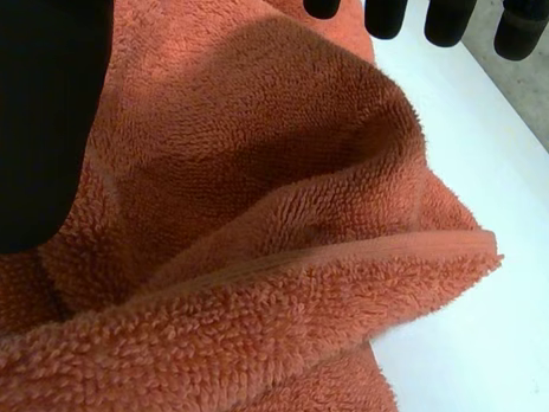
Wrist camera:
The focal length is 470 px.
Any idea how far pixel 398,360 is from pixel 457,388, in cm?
Approximately 3.9cm.

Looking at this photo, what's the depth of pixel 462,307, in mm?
Approximately 254mm.

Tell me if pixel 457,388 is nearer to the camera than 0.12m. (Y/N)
N.

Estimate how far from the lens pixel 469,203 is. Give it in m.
Approximately 0.330m.

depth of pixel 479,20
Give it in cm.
Approximately 58.2cm.

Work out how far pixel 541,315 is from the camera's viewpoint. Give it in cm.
Approximately 30.7cm.

